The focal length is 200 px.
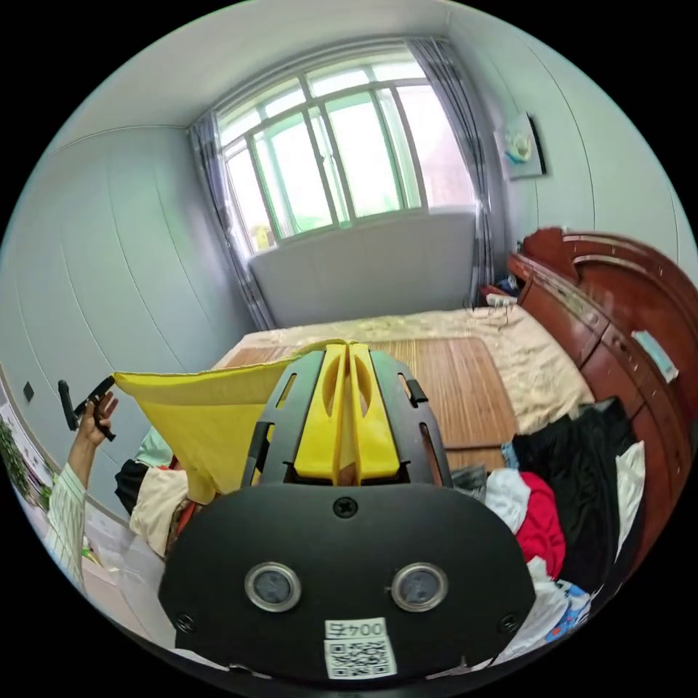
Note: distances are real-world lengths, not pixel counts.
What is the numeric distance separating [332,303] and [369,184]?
51.34 inches

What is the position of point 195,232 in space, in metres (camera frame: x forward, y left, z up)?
(1.633, 1.746, 1.350)

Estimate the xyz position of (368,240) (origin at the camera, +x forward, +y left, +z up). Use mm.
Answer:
(1762, -173, 1073)

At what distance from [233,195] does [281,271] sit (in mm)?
1229

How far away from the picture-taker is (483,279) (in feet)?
5.39

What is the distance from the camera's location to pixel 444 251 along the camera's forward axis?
5.456ft

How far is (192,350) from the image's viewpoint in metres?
1.74

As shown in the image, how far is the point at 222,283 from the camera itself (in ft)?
6.82

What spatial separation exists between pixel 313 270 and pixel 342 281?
33.9 centimetres

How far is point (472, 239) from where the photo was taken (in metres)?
1.53

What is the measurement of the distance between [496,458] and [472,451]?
0.298 feet

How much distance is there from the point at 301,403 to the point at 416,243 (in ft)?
6.62

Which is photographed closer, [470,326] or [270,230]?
[470,326]

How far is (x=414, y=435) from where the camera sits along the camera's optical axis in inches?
2.71

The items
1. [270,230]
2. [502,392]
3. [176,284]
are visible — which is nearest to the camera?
[502,392]

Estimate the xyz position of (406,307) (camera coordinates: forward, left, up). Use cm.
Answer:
(202.3, -58.0, 46.5)

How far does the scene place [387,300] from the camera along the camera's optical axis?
2.02m

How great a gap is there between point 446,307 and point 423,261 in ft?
1.73

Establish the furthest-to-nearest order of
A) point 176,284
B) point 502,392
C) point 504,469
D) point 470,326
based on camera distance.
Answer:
point 176,284, point 470,326, point 502,392, point 504,469

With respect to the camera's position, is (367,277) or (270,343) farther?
(367,277)

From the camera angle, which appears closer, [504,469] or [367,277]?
[504,469]

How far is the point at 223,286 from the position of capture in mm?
2102

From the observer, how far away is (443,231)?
157.0 centimetres
